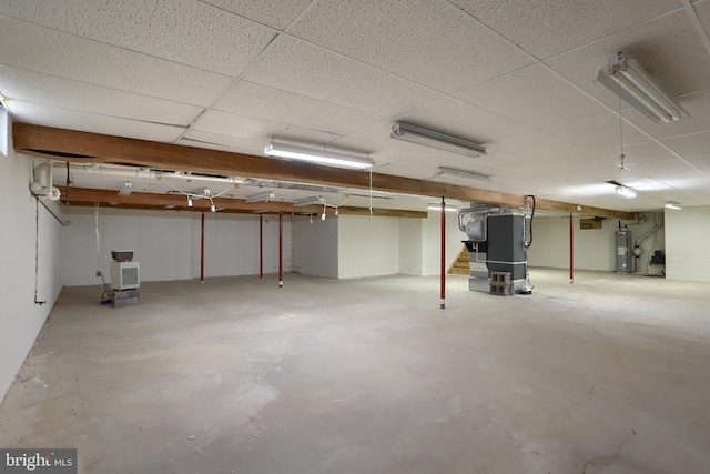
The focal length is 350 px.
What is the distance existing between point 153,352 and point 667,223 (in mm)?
12963

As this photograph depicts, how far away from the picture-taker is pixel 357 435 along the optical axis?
6.95ft

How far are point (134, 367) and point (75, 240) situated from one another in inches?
309

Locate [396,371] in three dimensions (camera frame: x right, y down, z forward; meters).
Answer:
(0.37, 1.19, 3.14)

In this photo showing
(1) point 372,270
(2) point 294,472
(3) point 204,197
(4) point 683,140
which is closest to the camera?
(2) point 294,472

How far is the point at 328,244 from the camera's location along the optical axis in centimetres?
1113

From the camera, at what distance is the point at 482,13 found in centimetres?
141

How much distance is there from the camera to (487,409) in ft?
7.99

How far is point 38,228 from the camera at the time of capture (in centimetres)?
427

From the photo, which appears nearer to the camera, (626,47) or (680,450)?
(626,47)

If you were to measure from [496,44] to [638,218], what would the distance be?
13.0 metres

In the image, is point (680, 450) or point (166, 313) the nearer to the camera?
point (680, 450)

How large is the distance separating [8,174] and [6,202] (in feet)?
0.77

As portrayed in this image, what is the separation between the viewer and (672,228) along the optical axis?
10.1 meters

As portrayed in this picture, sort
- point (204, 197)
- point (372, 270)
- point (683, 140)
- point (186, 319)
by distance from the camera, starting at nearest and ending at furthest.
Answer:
point (683, 140)
point (186, 319)
point (204, 197)
point (372, 270)

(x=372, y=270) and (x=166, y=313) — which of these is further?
(x=372, y=270)

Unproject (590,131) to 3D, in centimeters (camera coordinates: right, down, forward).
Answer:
(196, -88, 295)

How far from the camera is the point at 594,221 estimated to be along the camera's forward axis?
1258 centimetres

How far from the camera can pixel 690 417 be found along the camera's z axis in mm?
2303

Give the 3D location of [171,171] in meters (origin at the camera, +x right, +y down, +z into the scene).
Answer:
(-2.51, -0.89, 4.83)

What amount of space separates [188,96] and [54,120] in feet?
4.17

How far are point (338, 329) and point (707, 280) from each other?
11.0 m

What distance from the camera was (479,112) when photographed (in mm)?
2510
